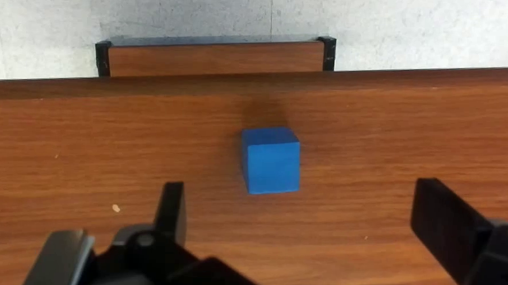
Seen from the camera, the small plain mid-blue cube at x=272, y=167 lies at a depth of 9 inches.
